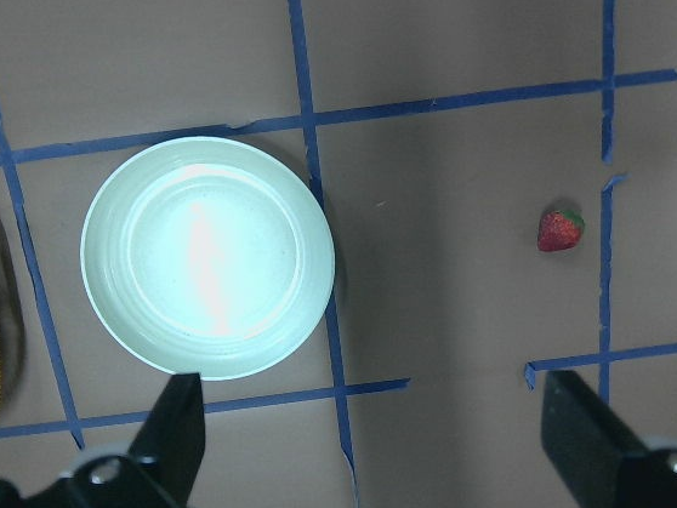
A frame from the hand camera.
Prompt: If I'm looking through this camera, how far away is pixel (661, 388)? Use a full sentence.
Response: The distance from the camera to pixel (661, 388) is 52.5 centimeters.

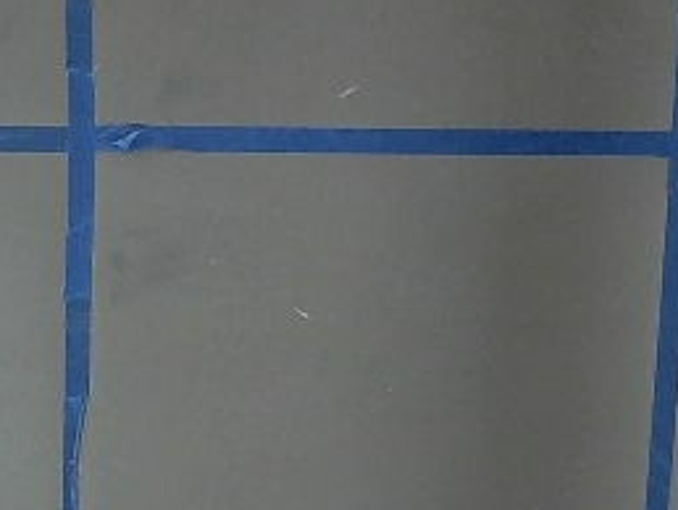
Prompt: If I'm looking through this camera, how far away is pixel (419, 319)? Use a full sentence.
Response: The distance from the camera to pixel (419, 319) is 49.4 centimeters.

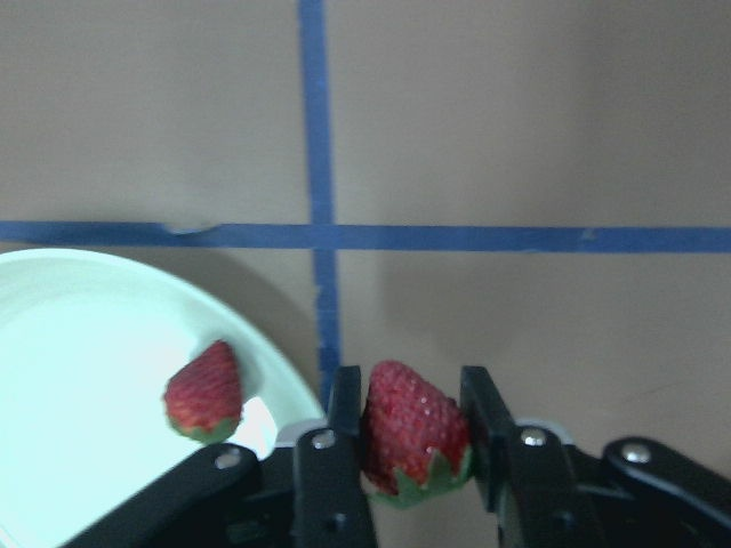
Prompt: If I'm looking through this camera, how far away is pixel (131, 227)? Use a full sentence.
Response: The distance from the camera to pixel (131, 227) is 21.2 centimeters.

